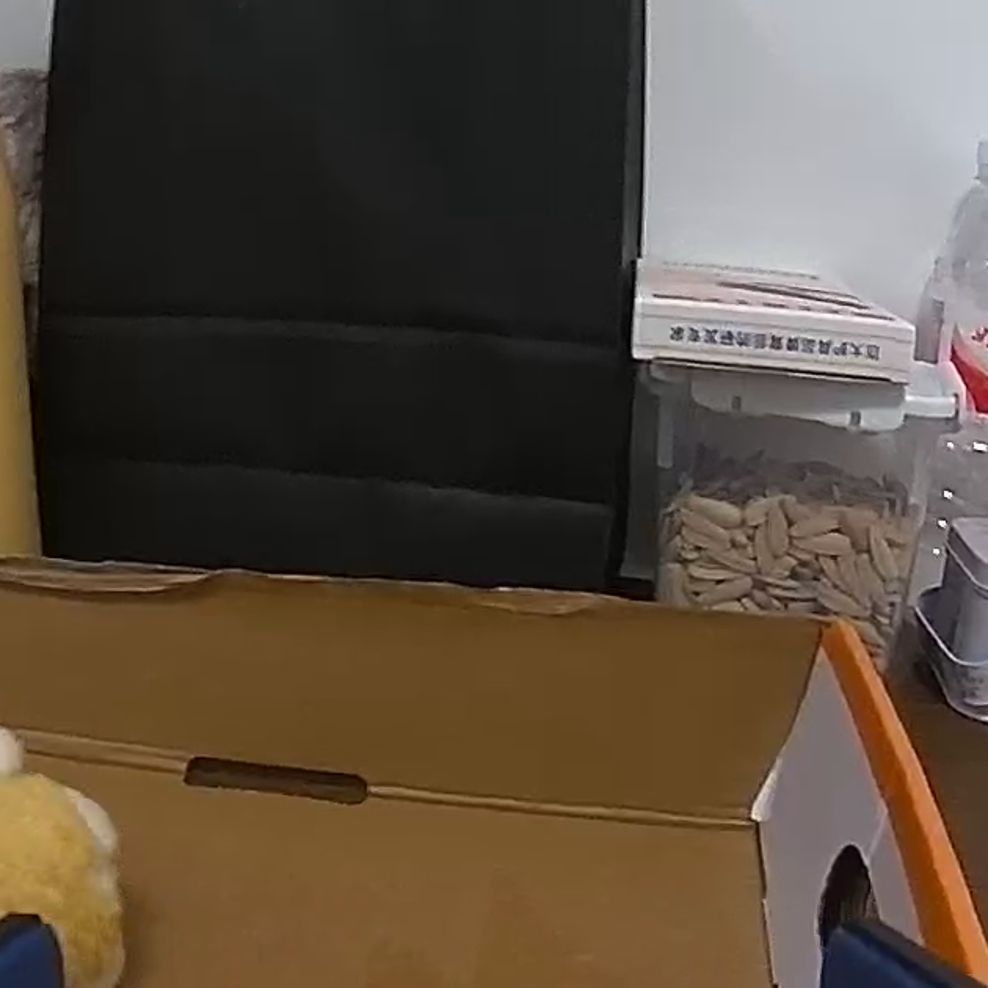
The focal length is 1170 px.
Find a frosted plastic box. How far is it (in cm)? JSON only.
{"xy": [797, 406], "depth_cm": 38.2}
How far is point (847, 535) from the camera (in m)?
0.41
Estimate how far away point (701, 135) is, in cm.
48.9
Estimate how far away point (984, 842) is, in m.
0.34
